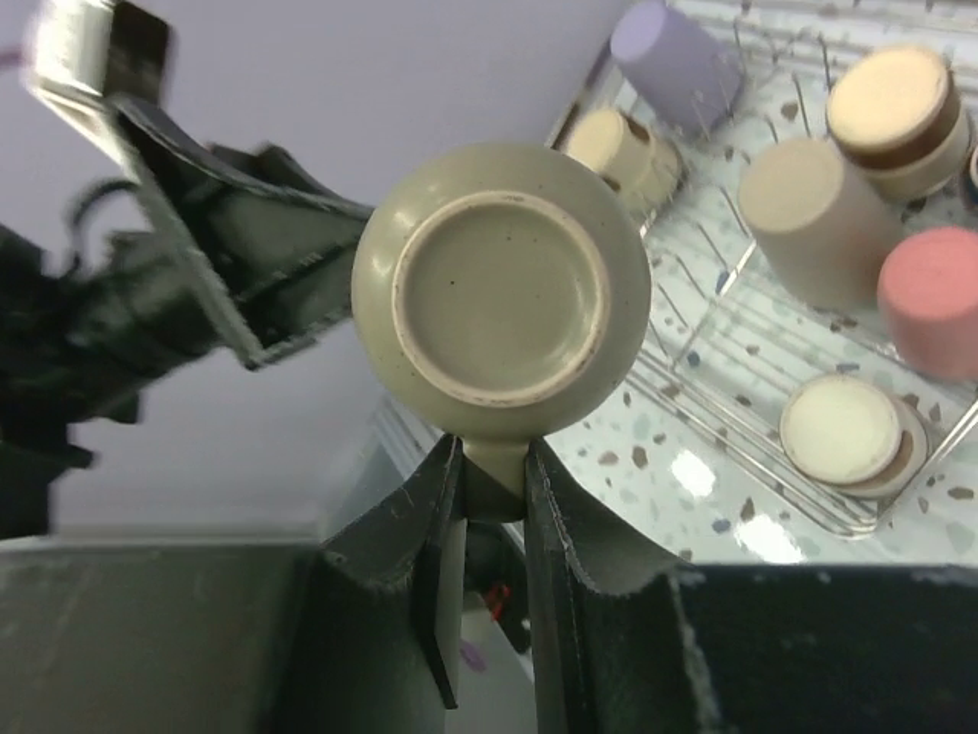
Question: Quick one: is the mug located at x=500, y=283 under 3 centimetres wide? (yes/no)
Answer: no

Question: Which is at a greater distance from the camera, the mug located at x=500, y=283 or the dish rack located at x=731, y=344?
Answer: the dish rack

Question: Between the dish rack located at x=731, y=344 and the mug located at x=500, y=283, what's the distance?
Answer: about 456 millimetres

